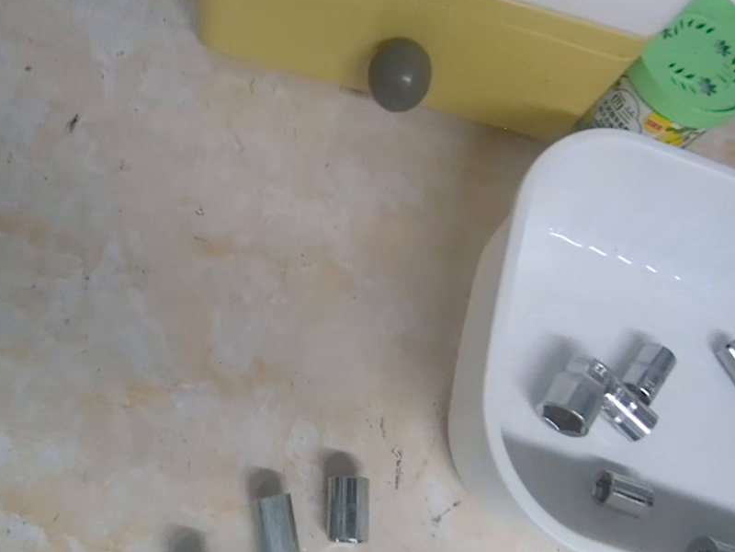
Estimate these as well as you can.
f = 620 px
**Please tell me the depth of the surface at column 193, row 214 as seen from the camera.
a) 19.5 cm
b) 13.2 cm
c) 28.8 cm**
c

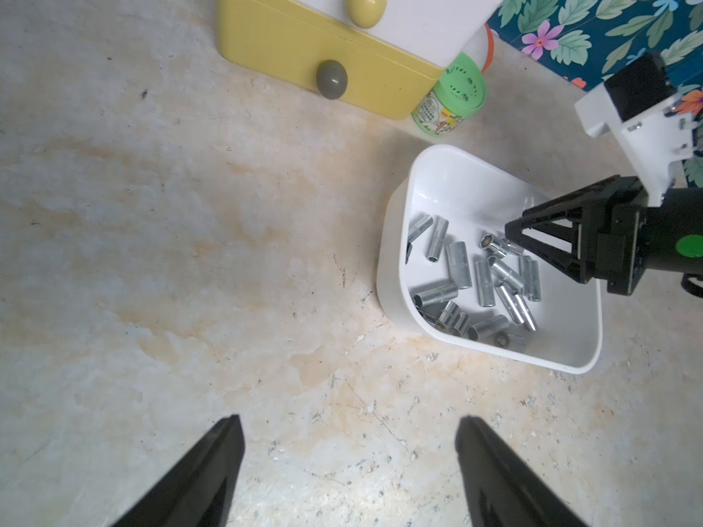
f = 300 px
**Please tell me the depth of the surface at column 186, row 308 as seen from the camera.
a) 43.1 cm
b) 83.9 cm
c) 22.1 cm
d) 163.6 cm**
c

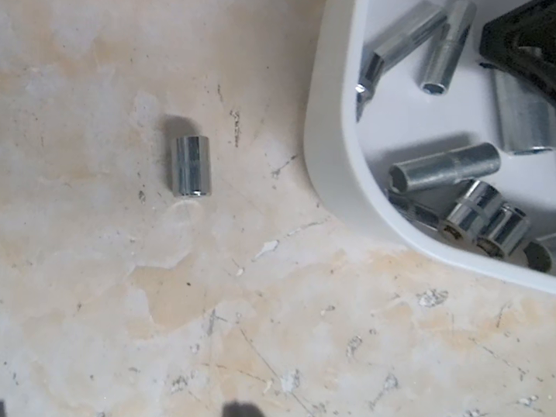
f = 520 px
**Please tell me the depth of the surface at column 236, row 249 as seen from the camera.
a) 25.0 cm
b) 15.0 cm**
a

